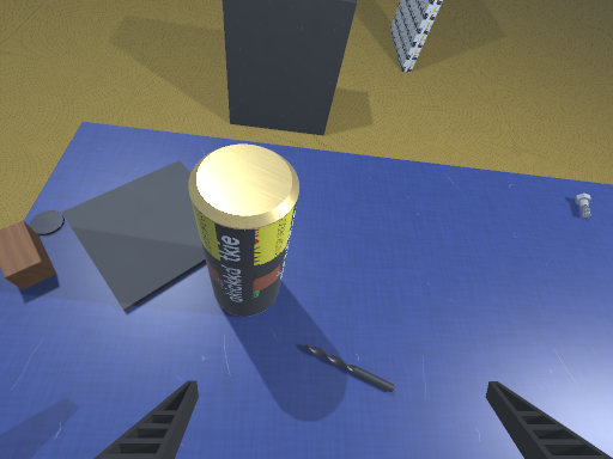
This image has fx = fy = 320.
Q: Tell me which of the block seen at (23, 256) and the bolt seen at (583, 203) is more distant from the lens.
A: the bolt
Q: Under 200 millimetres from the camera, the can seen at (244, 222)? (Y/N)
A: Y
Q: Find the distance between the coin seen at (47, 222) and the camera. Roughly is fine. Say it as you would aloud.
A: two hundred sixty-five millimetres
